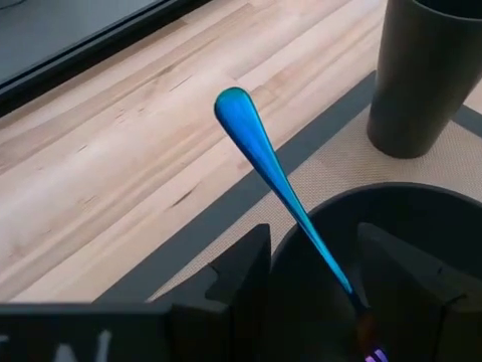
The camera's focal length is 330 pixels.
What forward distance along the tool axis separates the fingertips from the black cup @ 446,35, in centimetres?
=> ~9.1 centimetres
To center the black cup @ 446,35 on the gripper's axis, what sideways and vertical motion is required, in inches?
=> 2.9 inches right, 2.8 inches up
